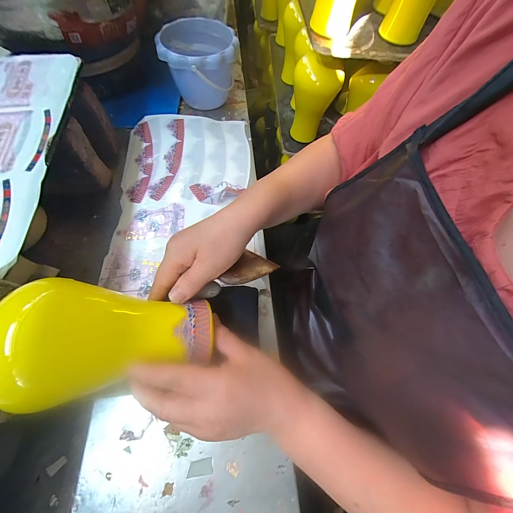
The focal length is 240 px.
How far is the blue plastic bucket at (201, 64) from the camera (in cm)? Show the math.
Opposite edges: (196, 17), (196, 109)
True size ≈ 20.0 cm
Size in the image = 109 − 17 = 92 px
Distance = focal length × true size ÷ size in the image = 240 × 20.0 ÷ 92 = 52.2 cm
